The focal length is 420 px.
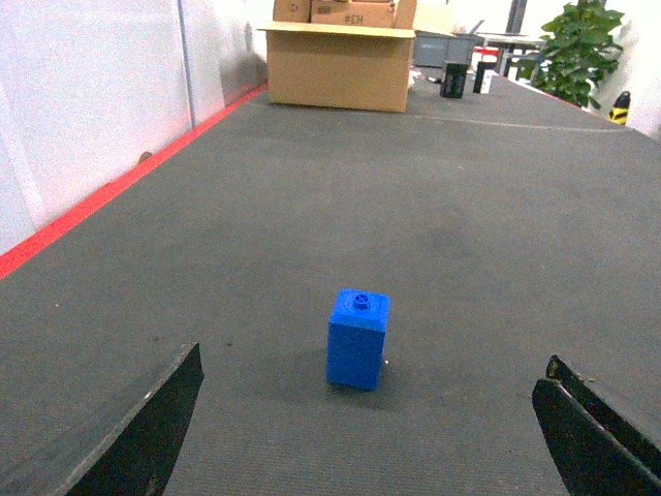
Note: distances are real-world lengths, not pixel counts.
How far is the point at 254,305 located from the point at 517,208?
1.686 feet

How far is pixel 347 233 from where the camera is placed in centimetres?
61.1

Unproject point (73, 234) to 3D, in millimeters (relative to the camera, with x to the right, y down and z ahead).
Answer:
(-363, -31, 570)

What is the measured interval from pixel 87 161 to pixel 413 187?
57.7cm

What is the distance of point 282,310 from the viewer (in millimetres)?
446

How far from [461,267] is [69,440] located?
0.52 meters

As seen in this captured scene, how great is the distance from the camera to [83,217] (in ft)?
2.05

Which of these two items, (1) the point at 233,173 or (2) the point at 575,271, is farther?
(1) the point at 233,173

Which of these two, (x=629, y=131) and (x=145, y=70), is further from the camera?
(x=629, y=131)

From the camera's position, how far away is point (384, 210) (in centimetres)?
69.0

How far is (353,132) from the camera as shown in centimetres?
112.0

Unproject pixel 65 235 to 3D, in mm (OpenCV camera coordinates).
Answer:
(-372, -30, 566)

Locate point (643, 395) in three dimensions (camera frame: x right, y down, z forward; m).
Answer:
(0.272, 0.123, 0.362)

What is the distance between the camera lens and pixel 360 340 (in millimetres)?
330

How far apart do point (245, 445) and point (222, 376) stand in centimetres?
7.4

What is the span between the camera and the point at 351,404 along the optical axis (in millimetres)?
343

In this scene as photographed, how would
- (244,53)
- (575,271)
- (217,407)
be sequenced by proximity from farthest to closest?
1. (244,53)
2. (575,271)
3. (217,407)

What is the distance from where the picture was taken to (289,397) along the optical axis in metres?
0.35

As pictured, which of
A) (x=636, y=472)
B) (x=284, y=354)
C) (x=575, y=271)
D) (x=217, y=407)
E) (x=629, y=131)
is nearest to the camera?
(x=636, y=472)

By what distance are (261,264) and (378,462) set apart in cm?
29.4

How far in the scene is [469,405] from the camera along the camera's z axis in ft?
1.14

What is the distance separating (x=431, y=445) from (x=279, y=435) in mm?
116

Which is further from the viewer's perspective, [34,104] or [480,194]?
[480,194]
